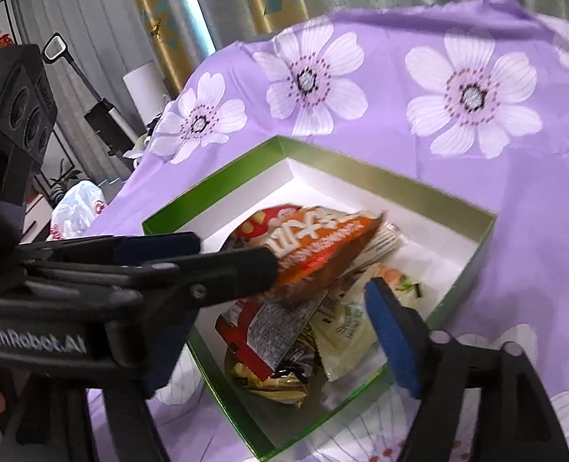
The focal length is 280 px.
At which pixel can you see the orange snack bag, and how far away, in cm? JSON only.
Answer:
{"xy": [321, 249], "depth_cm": 12.7}

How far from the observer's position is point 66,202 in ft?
2.18

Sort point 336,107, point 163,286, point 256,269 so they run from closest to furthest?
point 163,286, point 256,269, point 336,107

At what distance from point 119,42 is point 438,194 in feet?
5.03

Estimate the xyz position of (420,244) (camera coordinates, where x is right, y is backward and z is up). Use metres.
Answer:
(0.122, -0.226, -0.014)

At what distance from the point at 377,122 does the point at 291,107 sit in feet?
0.56

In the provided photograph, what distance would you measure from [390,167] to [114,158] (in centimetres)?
194.4

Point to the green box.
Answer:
(464,258)

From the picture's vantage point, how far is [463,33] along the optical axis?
279mm

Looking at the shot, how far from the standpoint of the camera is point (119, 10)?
82.5 cm

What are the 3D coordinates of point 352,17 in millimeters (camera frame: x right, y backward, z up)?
(118, -359, 366)

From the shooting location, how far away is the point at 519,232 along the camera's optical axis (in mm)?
190

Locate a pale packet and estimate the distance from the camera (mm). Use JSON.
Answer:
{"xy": [347, 330], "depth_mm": 164}

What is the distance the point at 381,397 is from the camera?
0.15 meters

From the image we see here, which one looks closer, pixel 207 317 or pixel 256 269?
pixel 256 269

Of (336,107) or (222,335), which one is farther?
(336,107)

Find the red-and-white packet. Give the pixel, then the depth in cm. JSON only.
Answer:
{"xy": [267, 325], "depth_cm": 15.3}

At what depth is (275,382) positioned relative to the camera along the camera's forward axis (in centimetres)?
14.2

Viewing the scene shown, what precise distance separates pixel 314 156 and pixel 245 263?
0.723 feet

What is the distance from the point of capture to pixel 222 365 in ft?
0.63

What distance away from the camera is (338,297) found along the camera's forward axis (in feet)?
0.61
